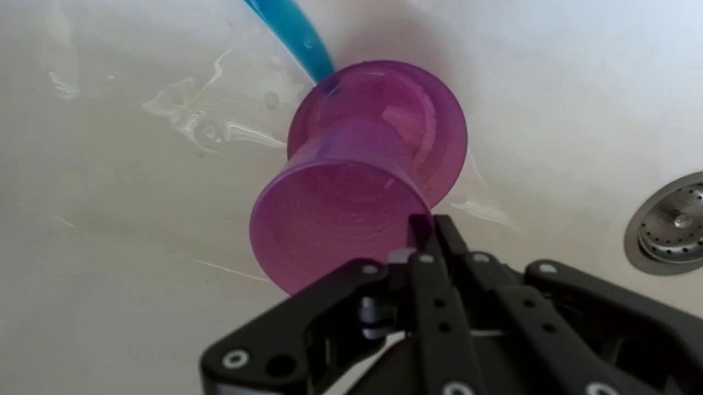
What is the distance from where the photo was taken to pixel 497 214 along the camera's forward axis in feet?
1.140

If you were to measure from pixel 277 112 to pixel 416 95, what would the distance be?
0.104m

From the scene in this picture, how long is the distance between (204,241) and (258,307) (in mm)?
86

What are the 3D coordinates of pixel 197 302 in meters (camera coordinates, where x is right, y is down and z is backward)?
(-0.152, 0.100, -0.390)

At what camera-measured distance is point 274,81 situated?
11.47 inches

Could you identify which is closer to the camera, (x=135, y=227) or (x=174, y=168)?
(x=174, y=168)

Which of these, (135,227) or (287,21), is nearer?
(287,21)

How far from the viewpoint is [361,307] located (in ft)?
0.384

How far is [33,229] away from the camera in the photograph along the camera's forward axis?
1.143 feet

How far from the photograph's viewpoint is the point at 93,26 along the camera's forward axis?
10.68 inches

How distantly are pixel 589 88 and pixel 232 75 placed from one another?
0.260 m

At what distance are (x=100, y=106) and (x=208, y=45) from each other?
0.097 metres

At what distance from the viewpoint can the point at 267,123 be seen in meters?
0.306

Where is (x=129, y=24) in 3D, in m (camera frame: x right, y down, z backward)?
(-0.151, -0.118, -0.271)

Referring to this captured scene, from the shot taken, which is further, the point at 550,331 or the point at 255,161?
the point at 255,161

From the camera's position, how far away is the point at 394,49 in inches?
11.09

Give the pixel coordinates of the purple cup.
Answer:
(335, 219)

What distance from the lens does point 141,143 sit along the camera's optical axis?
0.313m
